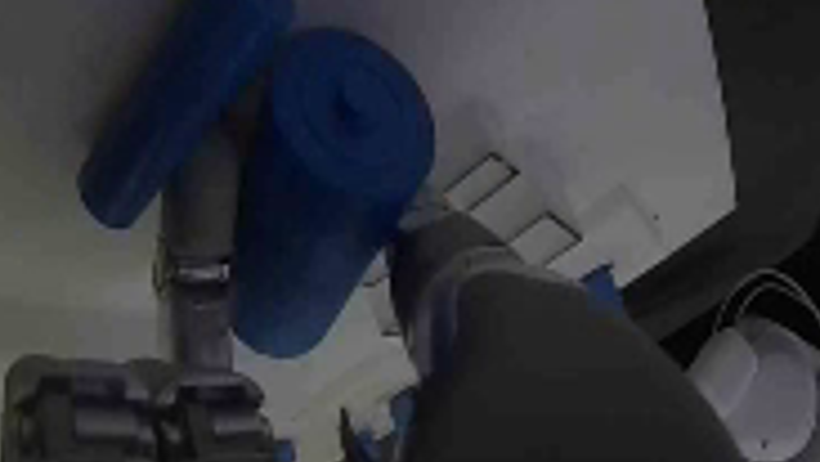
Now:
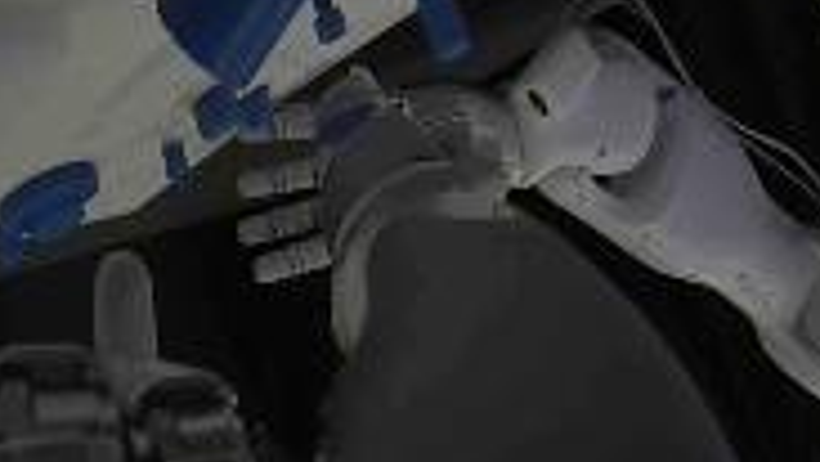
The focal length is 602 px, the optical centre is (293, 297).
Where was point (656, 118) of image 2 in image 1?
[816, 402]
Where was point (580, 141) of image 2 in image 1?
[740, 428]
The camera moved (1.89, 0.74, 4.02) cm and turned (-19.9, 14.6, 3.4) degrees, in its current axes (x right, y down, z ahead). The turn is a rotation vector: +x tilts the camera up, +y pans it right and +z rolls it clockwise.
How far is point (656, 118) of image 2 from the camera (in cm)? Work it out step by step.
Same point in image 1: (816, 402)
Lens distortion: too large to triangulate
Depth ≈ 39.3 cm
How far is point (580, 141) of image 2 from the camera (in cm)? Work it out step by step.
Same point in image 1: (740, 428)
Lens distortion: too large to triangulate
Depth ≈ 39.1 cm
